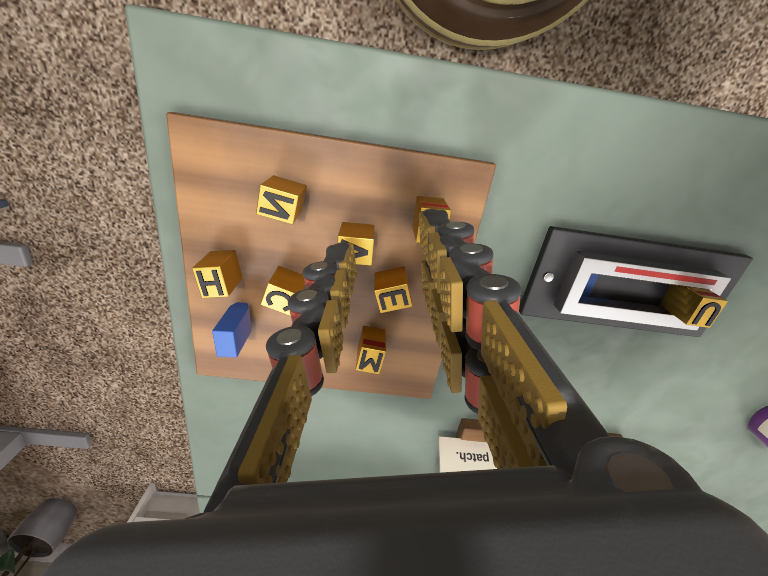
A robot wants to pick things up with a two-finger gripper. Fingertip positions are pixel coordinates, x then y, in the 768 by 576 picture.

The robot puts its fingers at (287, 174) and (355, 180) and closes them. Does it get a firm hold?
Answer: No

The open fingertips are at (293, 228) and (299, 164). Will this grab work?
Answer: Yes

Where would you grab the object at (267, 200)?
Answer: [[249, 185], [320, 205]]

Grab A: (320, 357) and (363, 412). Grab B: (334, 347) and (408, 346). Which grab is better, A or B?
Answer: B

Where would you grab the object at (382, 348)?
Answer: [[345, 340], [397, 345]]

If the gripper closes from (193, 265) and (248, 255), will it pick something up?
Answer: Yes

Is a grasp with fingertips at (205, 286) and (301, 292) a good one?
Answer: No

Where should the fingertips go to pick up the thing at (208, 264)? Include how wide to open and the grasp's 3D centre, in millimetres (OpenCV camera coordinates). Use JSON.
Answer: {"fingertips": [[188, 277], [261, 264]], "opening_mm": 52, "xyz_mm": [-110, -12, 250]}

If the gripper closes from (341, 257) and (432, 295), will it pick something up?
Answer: No

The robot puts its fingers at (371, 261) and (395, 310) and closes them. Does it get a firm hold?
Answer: Yes

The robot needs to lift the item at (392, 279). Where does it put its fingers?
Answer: [[362, 290], [423, 277]]

